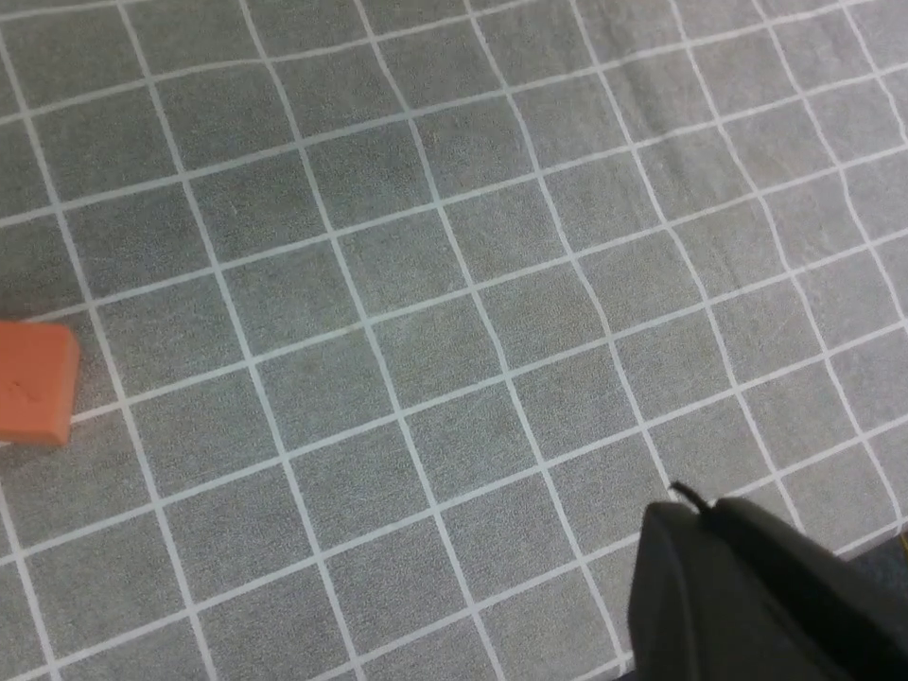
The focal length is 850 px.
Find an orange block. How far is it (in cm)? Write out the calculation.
Pixel: (12, 357)
Edge pixels: (3, 440), (14, 322)
Apparent size = √((14 − 3)² + (440 − 322)²) = 119 px
Actual size ≈ 3.8 cm
Depth = focal length × actual size / apparent size = 850 × 3.8 / 119 = 27.1 cm
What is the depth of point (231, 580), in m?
0.305
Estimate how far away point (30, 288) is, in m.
0.311
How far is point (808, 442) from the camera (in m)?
0.369
